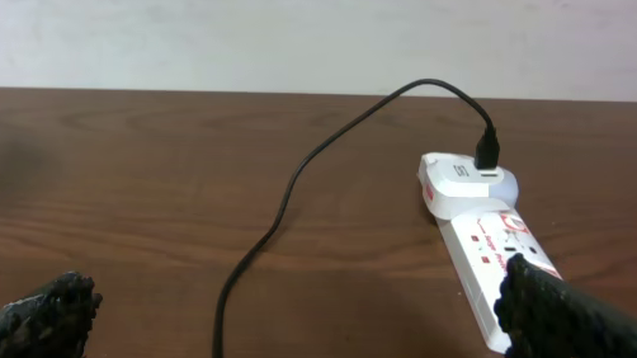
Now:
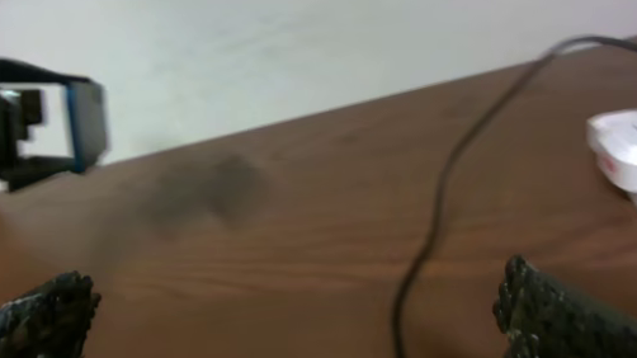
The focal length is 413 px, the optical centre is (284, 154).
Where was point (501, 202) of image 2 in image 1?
[339, 210]
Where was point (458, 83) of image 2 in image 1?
[327, 98]
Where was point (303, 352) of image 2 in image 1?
[115, 327]
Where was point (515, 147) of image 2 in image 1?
[361, 165]
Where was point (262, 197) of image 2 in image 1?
[107, 161]
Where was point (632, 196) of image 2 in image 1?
[439, 222]
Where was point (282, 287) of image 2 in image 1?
[107, 257]
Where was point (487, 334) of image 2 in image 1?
[302, 325]
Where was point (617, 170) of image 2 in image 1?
[433, 199]
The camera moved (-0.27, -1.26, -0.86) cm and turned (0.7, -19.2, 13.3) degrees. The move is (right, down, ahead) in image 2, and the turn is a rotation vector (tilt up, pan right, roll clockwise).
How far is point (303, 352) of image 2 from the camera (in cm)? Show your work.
Match in image 1: (115, 327)
Lens distortion: small
Corrected for the turn = (115, 327) rotated by (-0.7, 19.2, -13.3) degrees = (302, 340)
Parallax in y = 340 - 352 = -12 px
Pixels from centre = 340 - 154 = 186 px
Depth = (focal length * move down - pixels from centre * move ahead) / parallax = (413 * (-1.26) - 186 * (-0.86)) / (-12) = (-520.38 - (-159.96)) / (-12) = -360.42 / (-12) = 30.0 cm
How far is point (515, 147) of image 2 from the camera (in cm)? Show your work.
Match in image 1: (361, 165)
Lens distortion: small
Corrected for the turn = (361, 165) rotated by (-0.7, 19.2, -13.3) degrees = (520, 134)
Parallax in y = 134 - 147 = -13 px
Pixels from centre = 134 - 154 = -20 px
Depth = (focal length * move down - pixels from centre * move ahead) / parallax = (413 * (-1.26) - (-20) * (-0.86)) / (-13) = (-520.38 - 17.2) / (-13) = -537.58 / (-13) = 41.4 cm
